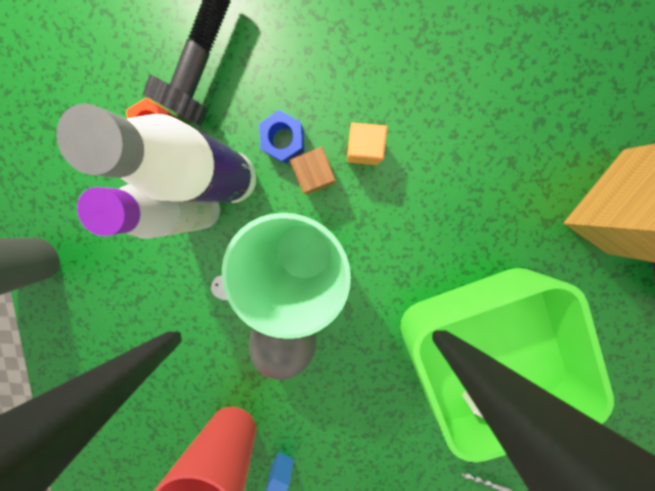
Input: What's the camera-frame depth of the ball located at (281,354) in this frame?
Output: It's roughly 21.8 centimetres from the lens.
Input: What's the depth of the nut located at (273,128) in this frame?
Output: It's roughly 24.0 centimetres from the lens.
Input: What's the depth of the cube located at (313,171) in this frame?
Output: It's roughly 22.5 centimetres from the lens.
